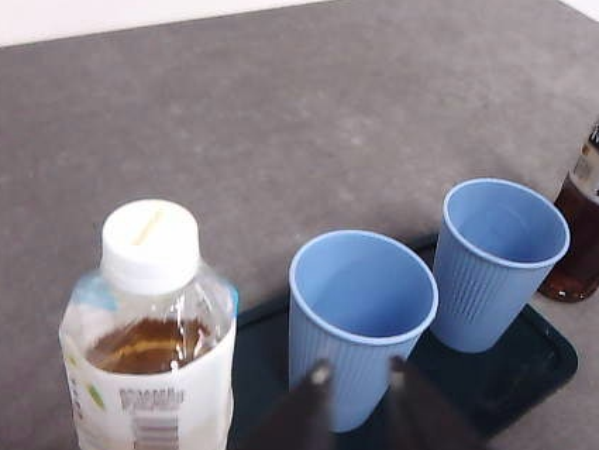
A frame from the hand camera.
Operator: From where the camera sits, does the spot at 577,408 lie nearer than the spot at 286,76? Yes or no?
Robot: yes
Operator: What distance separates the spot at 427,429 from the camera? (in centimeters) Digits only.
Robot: 9.1
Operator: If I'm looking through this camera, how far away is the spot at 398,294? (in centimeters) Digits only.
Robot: 37.9
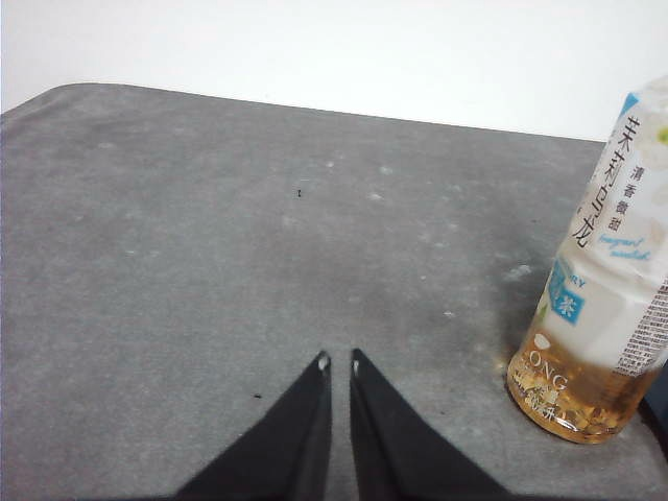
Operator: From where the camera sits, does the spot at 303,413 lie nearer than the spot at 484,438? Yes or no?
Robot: yes
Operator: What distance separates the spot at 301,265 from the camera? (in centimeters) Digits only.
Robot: 36.1
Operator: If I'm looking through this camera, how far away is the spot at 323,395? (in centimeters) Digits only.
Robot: 9.8
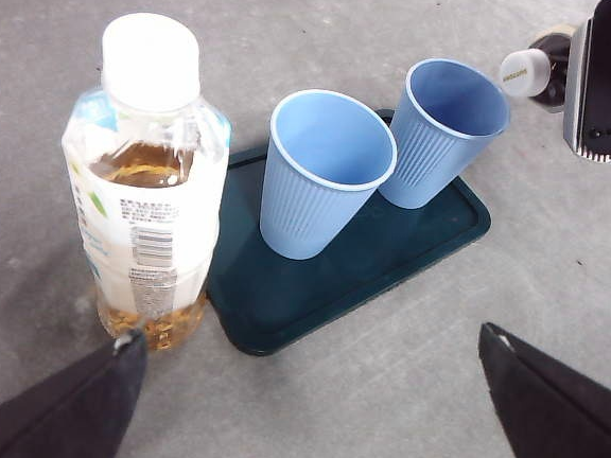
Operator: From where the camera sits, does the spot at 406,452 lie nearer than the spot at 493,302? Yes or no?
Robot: yes
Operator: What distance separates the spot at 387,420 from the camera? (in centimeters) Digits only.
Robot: 32.6
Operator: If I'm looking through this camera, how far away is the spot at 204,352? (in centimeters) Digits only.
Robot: 32.1
